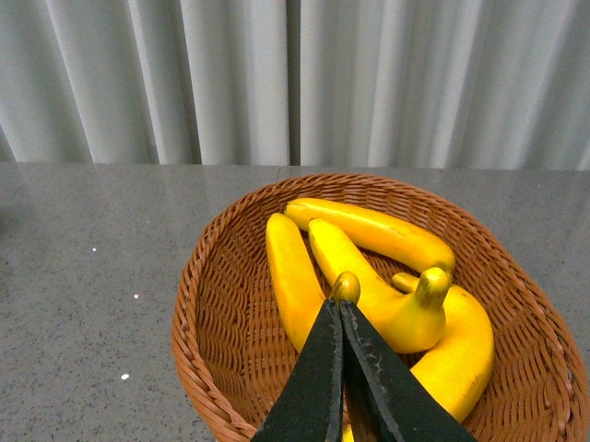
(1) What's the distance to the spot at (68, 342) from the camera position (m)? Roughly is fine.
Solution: Estimated at 0.30 meters.
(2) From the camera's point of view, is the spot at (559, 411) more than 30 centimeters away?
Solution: no
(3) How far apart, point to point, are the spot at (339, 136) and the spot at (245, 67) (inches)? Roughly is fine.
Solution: Around 8 inches.
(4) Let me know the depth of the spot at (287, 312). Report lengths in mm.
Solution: 276 millimeters from the camera.
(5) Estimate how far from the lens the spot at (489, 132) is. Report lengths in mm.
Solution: Depth: 619 millimeters.
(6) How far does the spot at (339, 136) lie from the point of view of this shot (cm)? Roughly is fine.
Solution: I'd say 63 centimeters.
